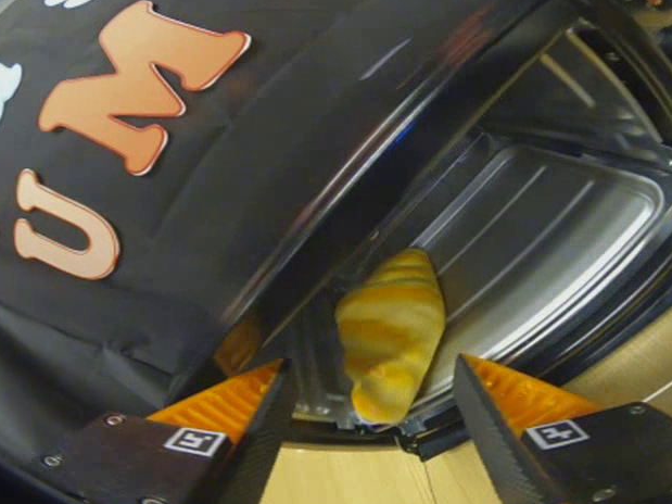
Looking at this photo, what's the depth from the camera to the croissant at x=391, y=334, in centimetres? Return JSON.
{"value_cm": 20.2}
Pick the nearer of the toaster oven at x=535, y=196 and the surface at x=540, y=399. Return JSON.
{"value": "surface at x=540, y=399"}
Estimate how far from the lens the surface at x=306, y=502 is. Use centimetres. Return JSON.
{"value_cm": 32.6}
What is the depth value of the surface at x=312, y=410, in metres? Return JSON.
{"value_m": 0.225}
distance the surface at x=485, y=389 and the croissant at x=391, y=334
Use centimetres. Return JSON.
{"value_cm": 9.5}
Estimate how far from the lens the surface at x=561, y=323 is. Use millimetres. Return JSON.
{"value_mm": 149}
